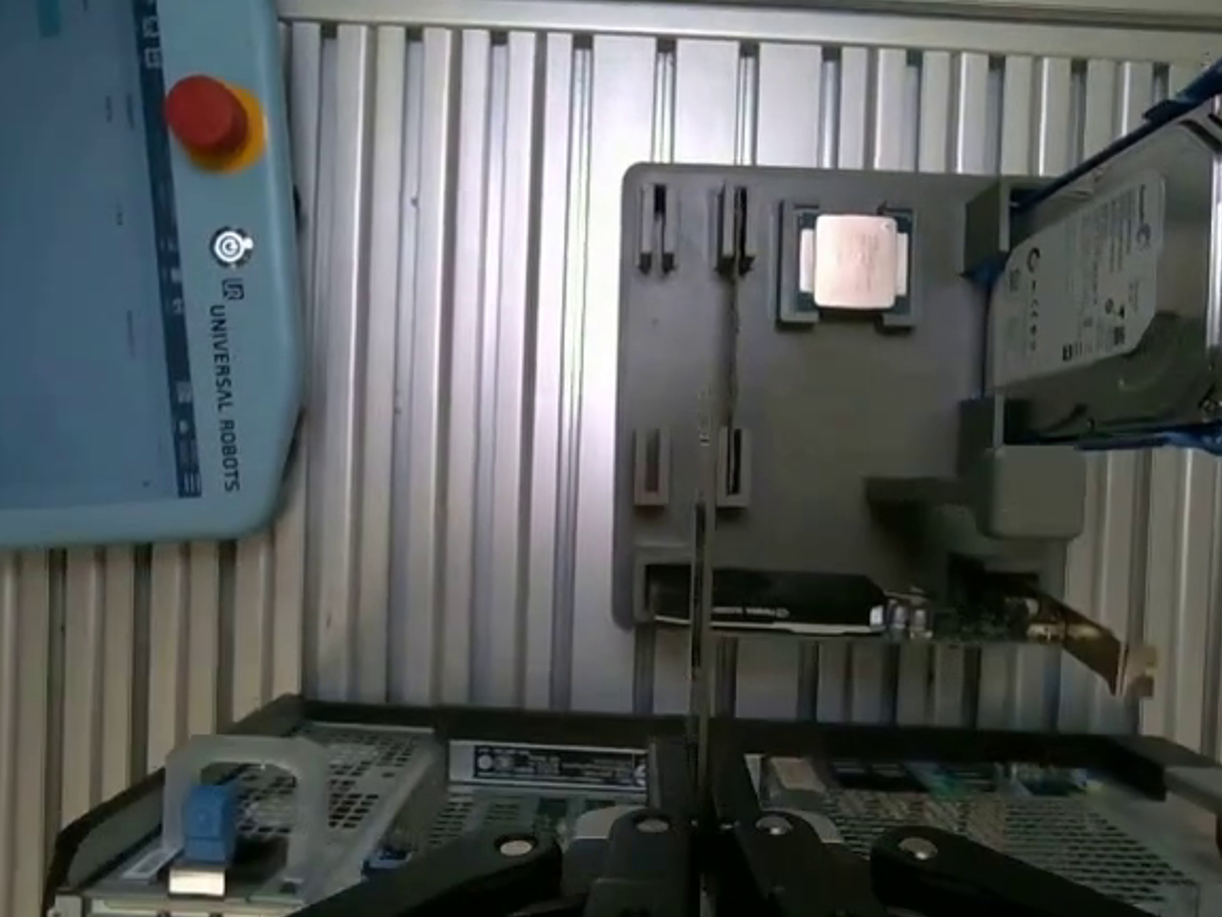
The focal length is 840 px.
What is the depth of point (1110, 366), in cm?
29.2
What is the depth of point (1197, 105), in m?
0.258
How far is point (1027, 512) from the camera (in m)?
0.253
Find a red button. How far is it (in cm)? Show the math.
Location: (204, 115)
Edge pixels: (182, 142), (231, 92)
Apparent span = √((231 - 182)² + (142 - 92)²) = 70 px
Actual span ≈ 2.8 cm
Distance from the camera = focal length · actual span / apparent span = 840 · 2.8 / 70 = 33.6 cm
